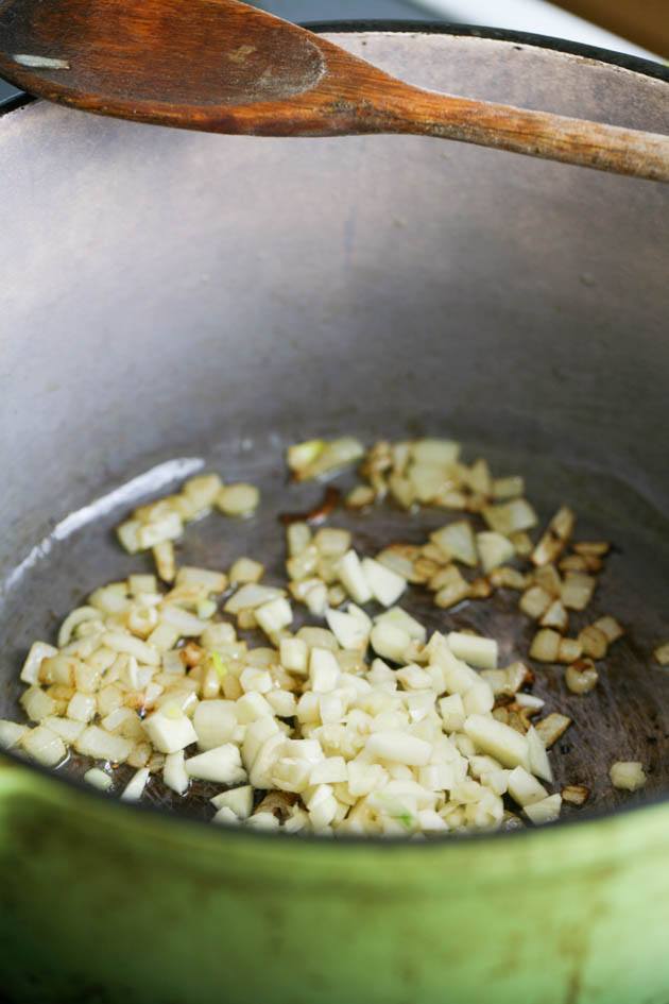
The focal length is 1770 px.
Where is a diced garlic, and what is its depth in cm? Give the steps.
Location: (398, 748)
Edges: (366, 743), (430, 754)
Size in the image = √((430 - 366)² + (754 - 743)²) = 65 px
Real size ≈ 1.2 cm
Depth = focal length · real size / size in the image = 1770 · 1.2 / 65 = 32.7 cm
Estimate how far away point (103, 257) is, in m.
0.387
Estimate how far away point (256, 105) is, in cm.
34.0
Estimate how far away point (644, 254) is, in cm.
38.4
